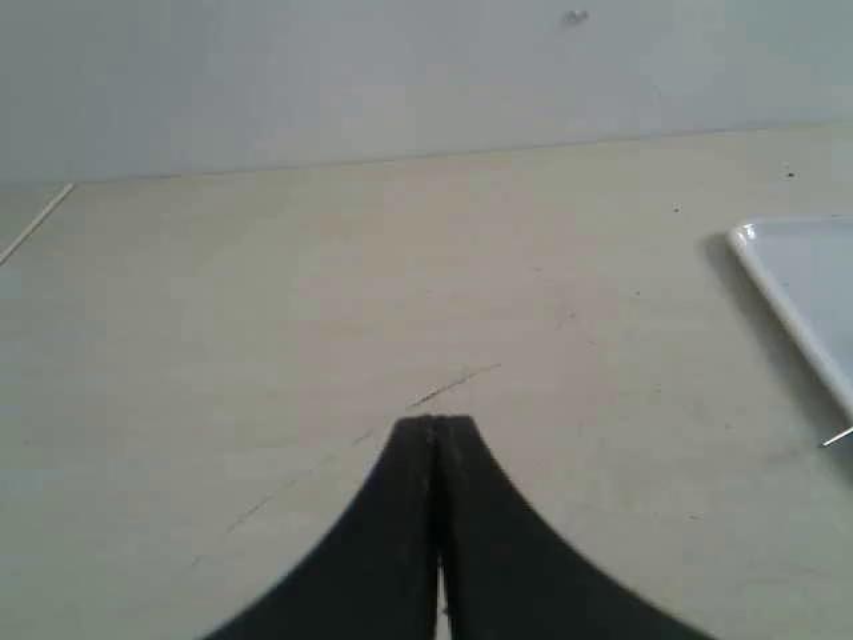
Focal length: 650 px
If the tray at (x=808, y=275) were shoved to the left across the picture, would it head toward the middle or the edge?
the middle

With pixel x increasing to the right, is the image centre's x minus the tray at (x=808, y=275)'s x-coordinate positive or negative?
negative

